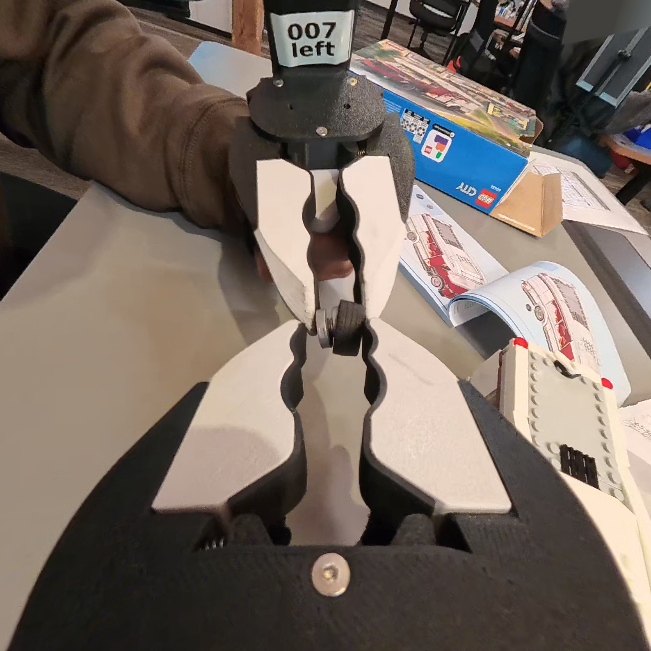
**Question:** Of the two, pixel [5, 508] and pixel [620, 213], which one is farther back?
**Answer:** pixel [620, 213]

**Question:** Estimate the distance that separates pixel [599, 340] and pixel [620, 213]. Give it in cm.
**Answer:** 43.6

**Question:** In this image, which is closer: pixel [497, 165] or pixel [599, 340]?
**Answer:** pixel [599, 340]

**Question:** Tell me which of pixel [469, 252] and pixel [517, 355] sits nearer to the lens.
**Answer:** pixel [517, 355]

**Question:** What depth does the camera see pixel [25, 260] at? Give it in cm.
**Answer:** 32.8

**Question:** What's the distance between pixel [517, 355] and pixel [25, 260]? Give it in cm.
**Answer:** 42.4

